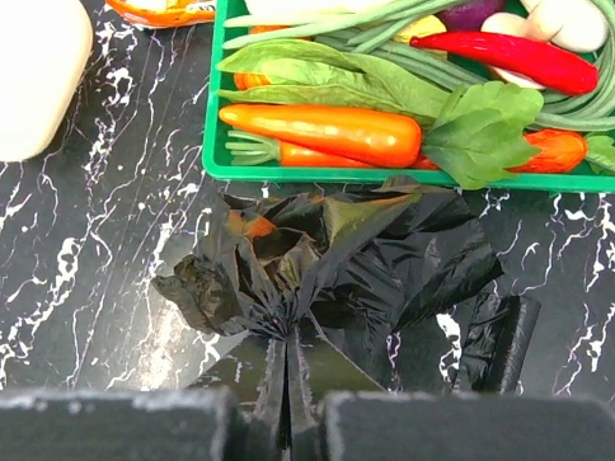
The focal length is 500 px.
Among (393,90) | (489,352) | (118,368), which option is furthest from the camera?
(118,368)

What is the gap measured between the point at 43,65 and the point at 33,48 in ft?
0.06

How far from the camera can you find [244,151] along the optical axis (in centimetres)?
47.0

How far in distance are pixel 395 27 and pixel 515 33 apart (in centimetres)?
10.7

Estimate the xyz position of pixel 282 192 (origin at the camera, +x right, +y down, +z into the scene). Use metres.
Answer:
(-0.025, -0.037, 0.493)

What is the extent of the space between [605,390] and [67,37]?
0.57 m

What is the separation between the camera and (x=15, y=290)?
0.52 metres

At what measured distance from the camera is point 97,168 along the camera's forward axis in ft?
1.72

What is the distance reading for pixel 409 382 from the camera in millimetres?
459

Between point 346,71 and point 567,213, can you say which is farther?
point 567,213

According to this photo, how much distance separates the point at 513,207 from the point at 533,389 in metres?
0.17

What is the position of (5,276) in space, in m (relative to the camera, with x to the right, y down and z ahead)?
(-0.326, 0.049, 0.523)

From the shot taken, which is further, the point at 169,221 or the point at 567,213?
the point at 169,221

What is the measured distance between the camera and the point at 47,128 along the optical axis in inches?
18.98

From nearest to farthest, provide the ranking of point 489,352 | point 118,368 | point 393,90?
point 393,90 < point 489,352 < point 118,368

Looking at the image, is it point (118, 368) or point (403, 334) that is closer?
point (403, 334)

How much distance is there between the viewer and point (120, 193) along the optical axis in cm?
51.8

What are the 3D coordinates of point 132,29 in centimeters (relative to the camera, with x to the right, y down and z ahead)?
(-19.0, -21.9, 54.0)

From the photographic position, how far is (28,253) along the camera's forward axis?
0.52 meters

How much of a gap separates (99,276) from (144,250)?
0.06m

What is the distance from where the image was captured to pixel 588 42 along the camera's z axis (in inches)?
17.01

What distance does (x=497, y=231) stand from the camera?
1.525 ft

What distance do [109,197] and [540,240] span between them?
1.404 ft
